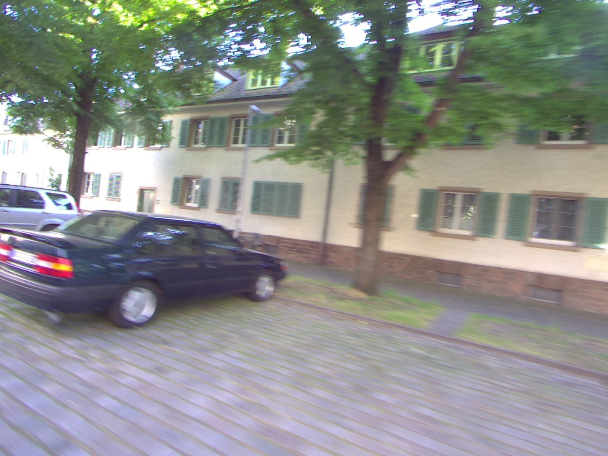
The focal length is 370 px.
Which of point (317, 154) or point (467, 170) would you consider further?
point (467, 170)

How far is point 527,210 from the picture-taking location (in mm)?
11224

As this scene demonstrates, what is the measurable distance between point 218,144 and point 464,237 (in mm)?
11268

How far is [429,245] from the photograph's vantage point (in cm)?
1257

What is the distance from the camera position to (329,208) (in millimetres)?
14416

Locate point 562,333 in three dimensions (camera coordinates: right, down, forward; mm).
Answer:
(4924, 1930, 7182)

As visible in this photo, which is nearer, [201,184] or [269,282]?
[269,282]

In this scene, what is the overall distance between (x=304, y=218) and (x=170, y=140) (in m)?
6.34

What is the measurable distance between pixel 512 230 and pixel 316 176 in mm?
7013

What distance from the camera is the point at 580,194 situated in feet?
35.1

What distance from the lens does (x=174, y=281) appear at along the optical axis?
5059mm

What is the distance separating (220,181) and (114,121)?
4834mm

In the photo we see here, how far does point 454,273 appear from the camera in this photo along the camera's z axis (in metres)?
12.1

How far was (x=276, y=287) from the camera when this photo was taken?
753 centimetres

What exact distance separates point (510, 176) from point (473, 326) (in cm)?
664

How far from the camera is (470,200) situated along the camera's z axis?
12.4 metres

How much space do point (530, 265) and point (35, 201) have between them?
1423 centimetres

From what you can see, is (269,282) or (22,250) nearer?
(22,250)

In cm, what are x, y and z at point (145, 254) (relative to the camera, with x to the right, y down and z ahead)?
(-206, 33, 483)

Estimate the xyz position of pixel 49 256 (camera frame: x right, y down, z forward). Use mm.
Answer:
(-2670, 290, 3885)

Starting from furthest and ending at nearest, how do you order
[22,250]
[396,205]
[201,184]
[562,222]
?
[201,184] → [396,205] → [562,222] → [22,250]

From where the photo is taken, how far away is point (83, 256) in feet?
13.4

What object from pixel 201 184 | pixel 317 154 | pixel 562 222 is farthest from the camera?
pixel 201 184
